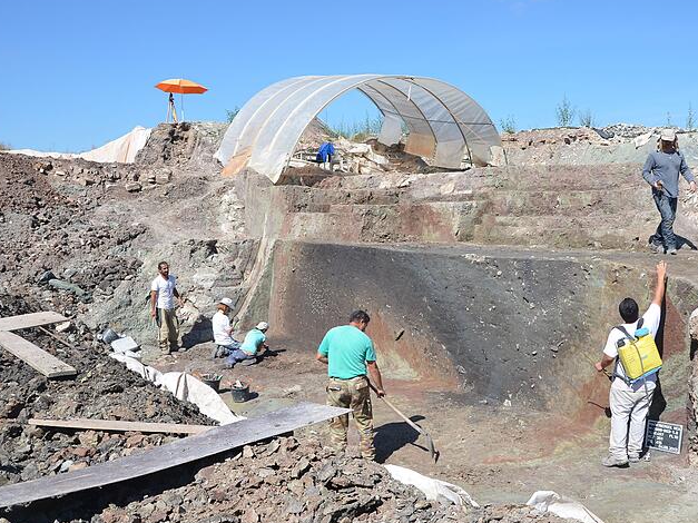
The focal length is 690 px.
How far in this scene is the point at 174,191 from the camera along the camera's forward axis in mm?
12737

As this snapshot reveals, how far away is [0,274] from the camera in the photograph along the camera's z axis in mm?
10463

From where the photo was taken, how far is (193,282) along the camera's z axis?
35.2 ft

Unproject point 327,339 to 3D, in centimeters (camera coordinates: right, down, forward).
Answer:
(-18, 66, 579)

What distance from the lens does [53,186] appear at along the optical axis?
13.2m

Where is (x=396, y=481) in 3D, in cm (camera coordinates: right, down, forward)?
(29, 135, 421)

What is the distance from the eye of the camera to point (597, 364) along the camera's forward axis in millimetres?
5641

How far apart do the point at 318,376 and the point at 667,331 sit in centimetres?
427

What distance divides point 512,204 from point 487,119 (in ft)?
21.3

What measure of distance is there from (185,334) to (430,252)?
409 centimetres

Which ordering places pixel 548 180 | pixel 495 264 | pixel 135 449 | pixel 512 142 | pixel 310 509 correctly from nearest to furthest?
pixel 310 509
pixel 135 449
pixel 495 264
pixel 548 180
pixel 512 142

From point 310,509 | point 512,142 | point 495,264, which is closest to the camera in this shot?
point 310,509

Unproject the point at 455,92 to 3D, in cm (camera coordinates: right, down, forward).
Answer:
(237, -373, 1525)

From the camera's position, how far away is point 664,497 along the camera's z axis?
489 cm

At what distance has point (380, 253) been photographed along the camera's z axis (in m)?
8.91

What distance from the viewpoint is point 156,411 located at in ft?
18.4

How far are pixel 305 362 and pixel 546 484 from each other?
449 cm

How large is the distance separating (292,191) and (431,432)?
5.82 metres

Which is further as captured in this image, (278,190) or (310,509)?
(278,190)

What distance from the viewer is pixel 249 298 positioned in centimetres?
1082

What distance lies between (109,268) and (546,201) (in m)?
6.62

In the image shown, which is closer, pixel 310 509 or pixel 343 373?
pixel 310 509
